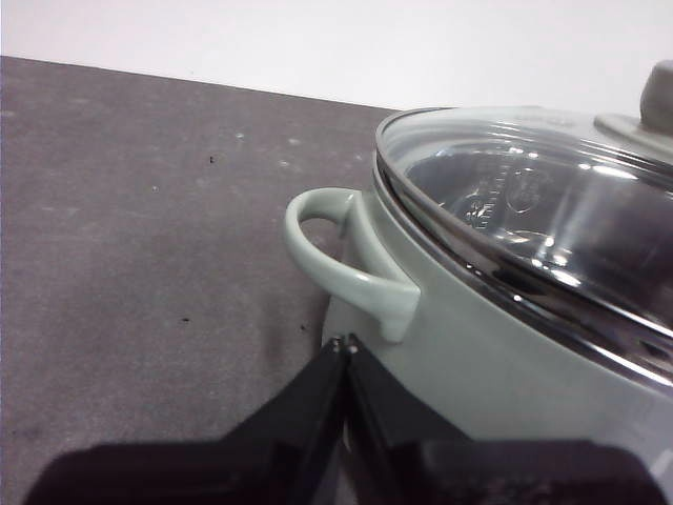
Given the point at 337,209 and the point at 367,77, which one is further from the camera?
the point at 367,77

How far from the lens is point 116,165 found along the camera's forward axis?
44.9 cm

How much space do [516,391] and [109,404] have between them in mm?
197

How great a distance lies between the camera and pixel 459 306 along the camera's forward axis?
0.15 meters

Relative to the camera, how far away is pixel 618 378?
0.13 m

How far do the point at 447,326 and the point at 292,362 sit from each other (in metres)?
0.15

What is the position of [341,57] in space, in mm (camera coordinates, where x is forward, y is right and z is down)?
(743, -5, -304)

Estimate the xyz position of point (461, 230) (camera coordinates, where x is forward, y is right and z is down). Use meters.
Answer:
(0.155, 0.038, -0.007)

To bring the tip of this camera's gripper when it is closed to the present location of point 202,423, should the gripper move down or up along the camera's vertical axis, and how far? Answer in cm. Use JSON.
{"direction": "down", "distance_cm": 5.9}

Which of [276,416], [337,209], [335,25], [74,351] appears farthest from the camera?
[335,25]

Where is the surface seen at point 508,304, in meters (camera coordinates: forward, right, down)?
(0.145, 0.050, 0.016)

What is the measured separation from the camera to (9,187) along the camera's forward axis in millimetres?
383

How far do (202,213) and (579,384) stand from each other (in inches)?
13.26

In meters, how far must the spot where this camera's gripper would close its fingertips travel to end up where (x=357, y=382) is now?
0.03

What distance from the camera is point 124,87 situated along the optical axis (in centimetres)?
63.3

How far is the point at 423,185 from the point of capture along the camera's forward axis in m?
0.26

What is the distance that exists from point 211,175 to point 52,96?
0.25m

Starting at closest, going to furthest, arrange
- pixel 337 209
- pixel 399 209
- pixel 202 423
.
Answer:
pixel 399 209, pixel 337 209, pixel 202 423

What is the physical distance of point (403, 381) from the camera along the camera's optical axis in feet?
0.58

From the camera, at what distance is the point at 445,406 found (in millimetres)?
167

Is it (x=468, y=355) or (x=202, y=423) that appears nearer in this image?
(x=468, y=355)

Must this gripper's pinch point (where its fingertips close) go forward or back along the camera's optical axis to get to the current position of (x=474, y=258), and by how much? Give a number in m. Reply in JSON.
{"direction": "forward", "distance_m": 0.019}

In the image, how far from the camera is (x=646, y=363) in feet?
0.43

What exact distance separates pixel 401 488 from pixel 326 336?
0.21 meters

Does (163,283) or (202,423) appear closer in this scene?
(202,423)

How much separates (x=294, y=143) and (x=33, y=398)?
1.369ft

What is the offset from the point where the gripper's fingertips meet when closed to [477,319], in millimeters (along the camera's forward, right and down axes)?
(18, 42, -6)
